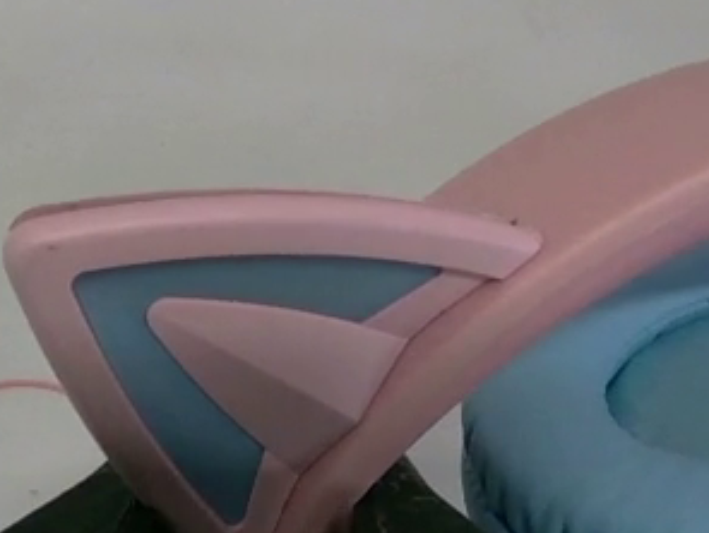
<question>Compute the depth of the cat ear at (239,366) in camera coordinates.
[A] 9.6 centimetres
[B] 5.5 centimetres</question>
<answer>[A]</answer>
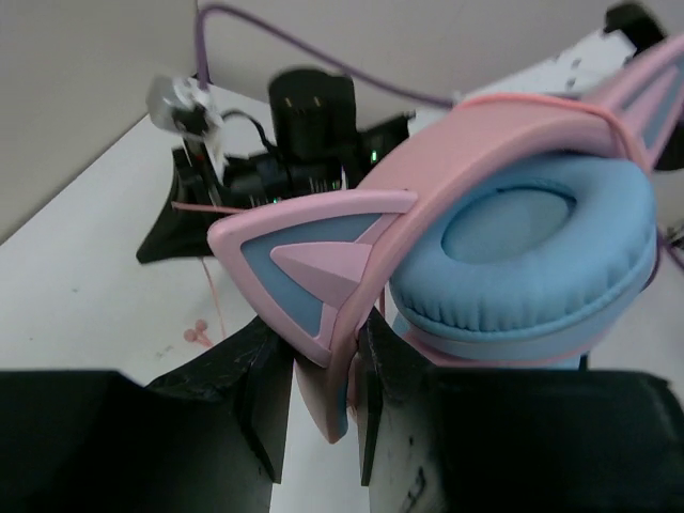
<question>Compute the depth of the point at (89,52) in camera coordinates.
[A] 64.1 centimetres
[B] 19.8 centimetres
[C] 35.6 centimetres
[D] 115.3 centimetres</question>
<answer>[A]</answer>
